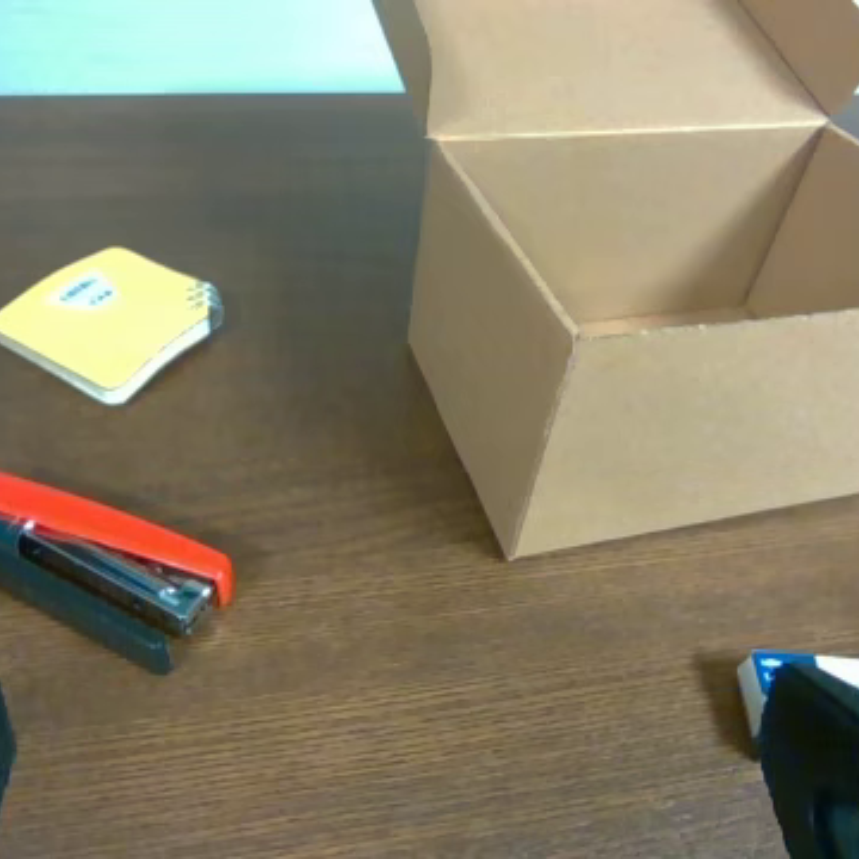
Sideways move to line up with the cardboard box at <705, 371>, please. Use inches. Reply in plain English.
Probably 3.8 inches right.

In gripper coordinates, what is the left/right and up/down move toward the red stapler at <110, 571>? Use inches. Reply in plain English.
The gripper should go 3.6 inches left and 3.1 inches down.

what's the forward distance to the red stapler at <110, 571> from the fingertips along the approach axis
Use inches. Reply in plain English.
Estimated 5.2 inches.

